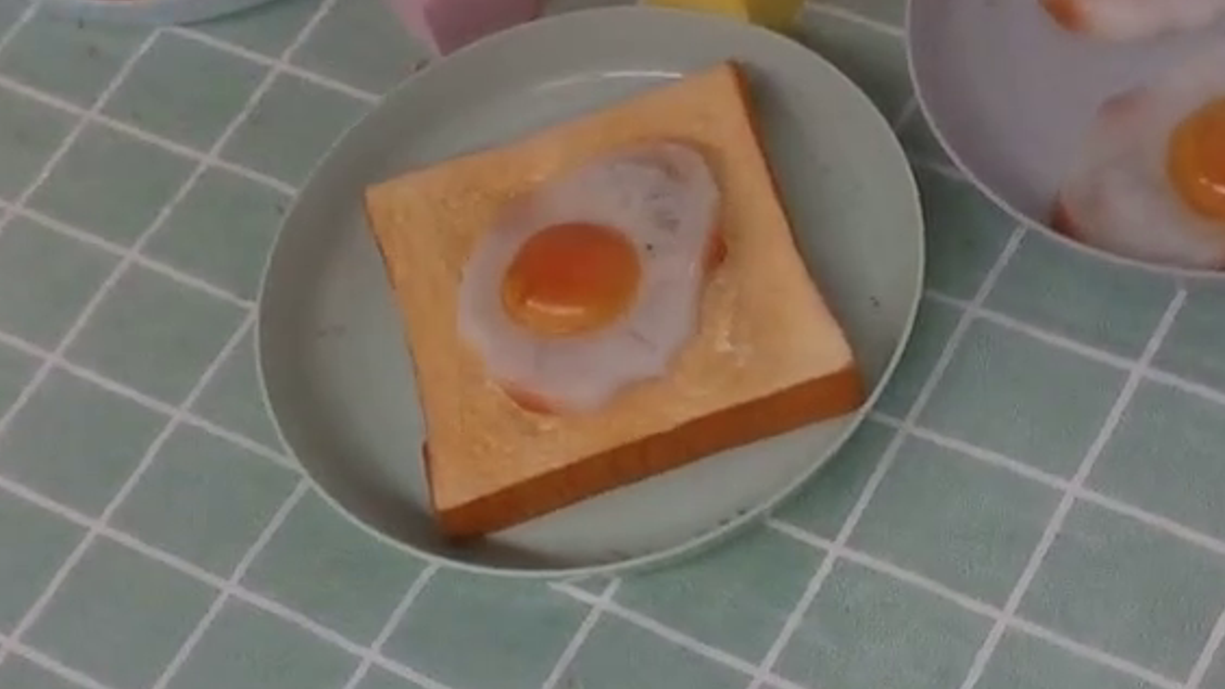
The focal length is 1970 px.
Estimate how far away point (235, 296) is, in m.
0.590
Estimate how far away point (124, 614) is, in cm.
54.4
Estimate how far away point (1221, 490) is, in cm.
49.6
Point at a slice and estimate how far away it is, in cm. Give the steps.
Location: (761, 372)
Edges: (413, 363), (794, 235)
Size in pixels = √((794 − 413)² + (363 − 235)²) = 402 px
Physical size ≈ 11.0 cm
Distance = focal length × physical size ÷ size in pixels = 1970 × 11.0 ÷ 402 = 53.9 cm
